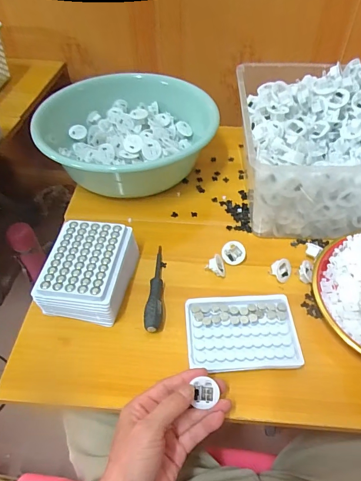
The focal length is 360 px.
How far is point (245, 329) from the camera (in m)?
0.435
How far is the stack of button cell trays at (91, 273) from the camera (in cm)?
47.8
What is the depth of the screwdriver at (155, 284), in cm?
48.6
